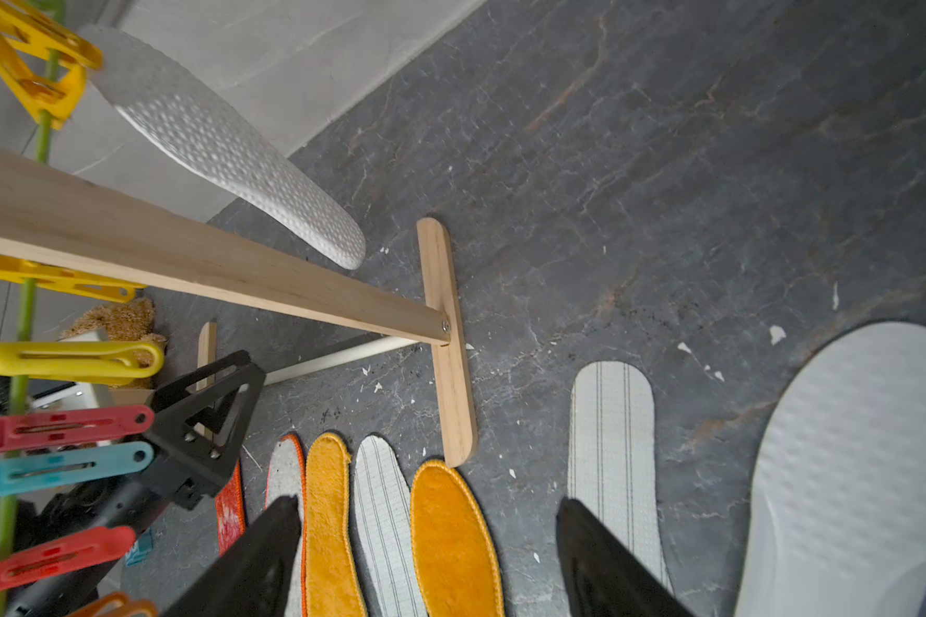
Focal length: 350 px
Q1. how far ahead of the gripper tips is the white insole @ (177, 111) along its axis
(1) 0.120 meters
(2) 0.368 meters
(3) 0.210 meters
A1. 3

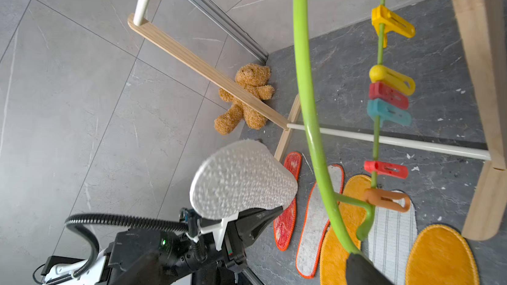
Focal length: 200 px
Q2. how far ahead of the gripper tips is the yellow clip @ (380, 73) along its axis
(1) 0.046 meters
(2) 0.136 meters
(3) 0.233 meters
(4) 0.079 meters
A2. 2

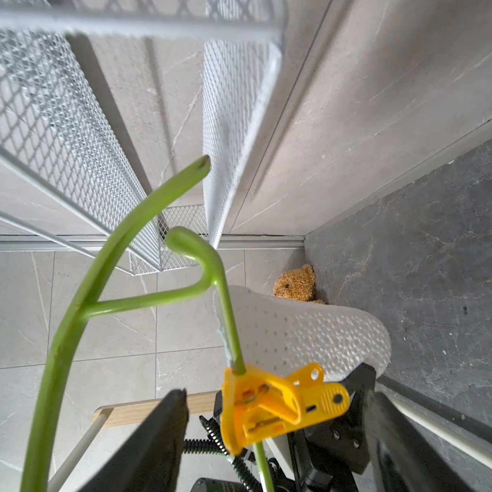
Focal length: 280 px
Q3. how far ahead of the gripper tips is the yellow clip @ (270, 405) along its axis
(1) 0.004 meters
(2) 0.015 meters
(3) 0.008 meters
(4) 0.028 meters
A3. 4

